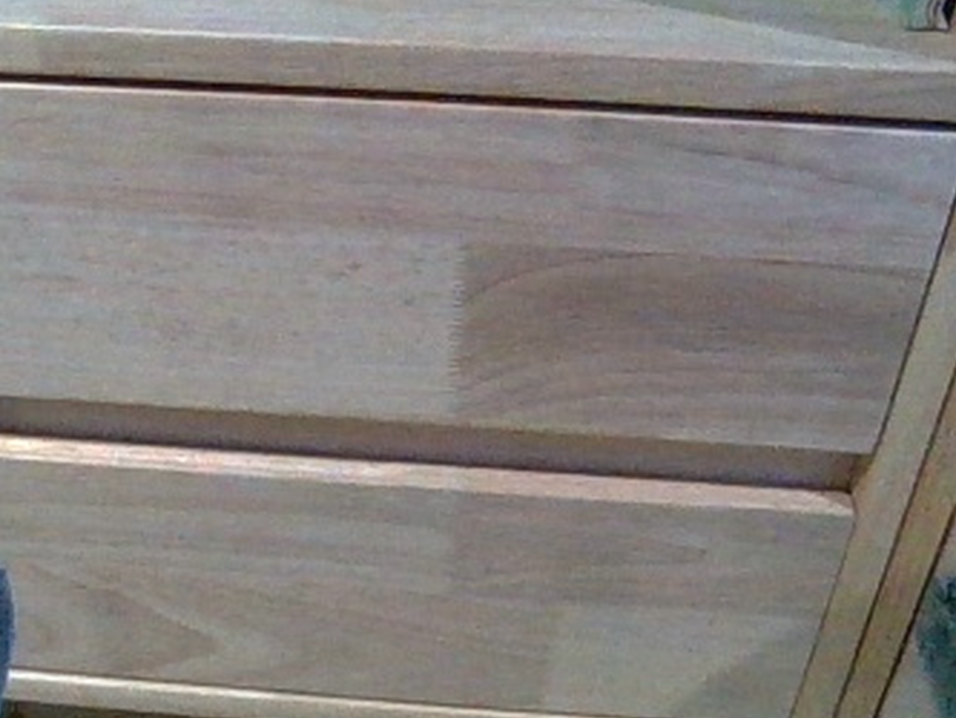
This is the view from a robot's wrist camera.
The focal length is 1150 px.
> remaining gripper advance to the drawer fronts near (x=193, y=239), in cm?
roughly 31.3 cm
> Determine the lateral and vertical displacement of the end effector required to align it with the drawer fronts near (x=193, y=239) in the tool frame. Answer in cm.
left: 7.0 cm, then down: 10.1 cm
